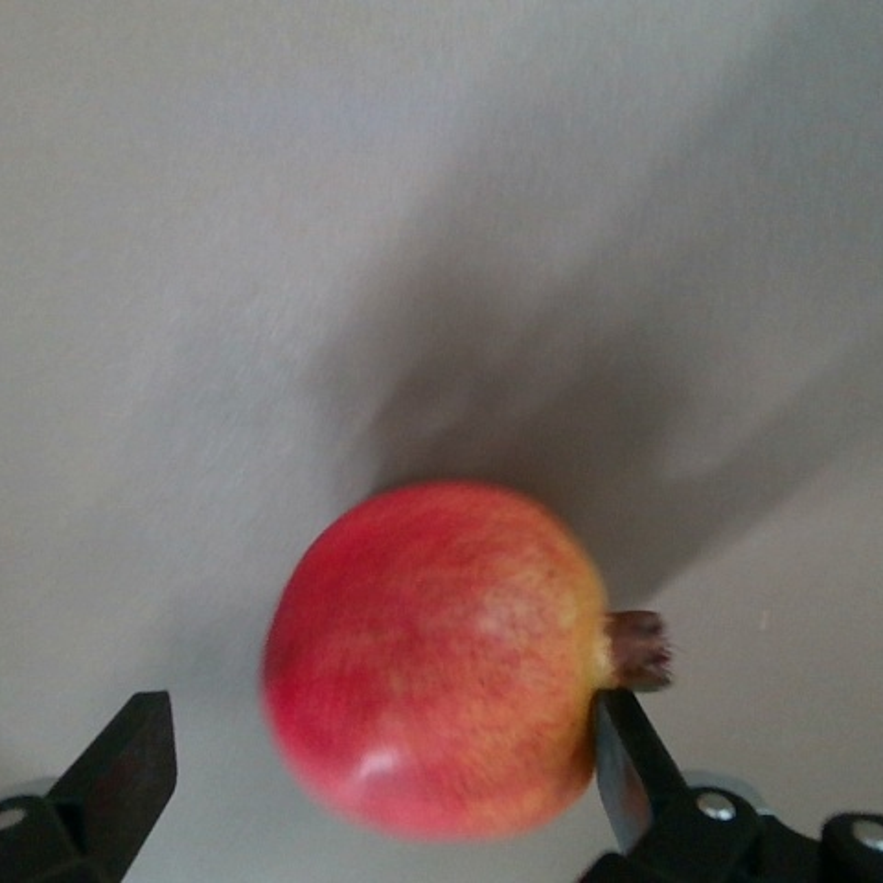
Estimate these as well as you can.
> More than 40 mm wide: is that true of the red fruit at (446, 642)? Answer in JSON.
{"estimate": true}
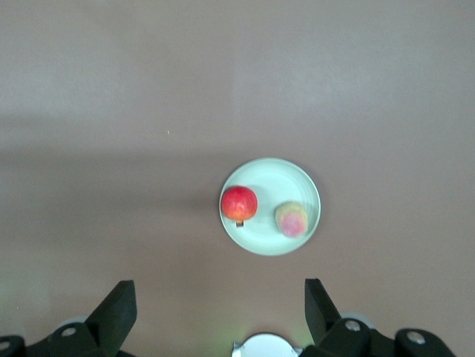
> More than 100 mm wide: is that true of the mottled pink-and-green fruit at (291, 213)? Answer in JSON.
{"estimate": false}
